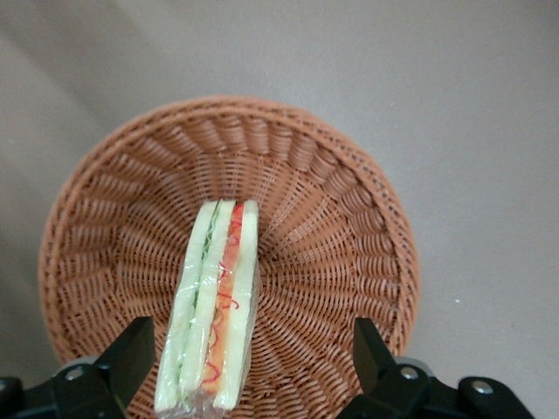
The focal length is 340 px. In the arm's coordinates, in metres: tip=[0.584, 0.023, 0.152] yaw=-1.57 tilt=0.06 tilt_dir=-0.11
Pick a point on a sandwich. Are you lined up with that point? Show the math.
Sandwich: at (214, 306)
Going straight down, the gripper lands at: (266, 257)
Gap right in the image ≈ -0.031 m
Gap up in the image ≈ -0.013 m
Image right, in the arm's axes = (cos(yaw), sin(yaw)) = (cos(-1.57), sin(-1.57)) = (0.001, -1.000)
Image up, in the arm's axes = (-sin(yaw), cos(yaw)) = (1.000, 0.001)
Move = gap right · image right + gap up · image up = -0.031 · (0.001, -1.000) + (-0.013) · (1.000, 0.001) = (-0.013, 0.031) m
Target = tip + move = (0.584, 0.023) + (-0.013, 0.031) = (0.571, 0.054) m
Distance to move = √((-0.013)² + 0.031²) = 0.034 m
Lined up (within 0.02 m)? 0.034 ≥ 0.02, so no
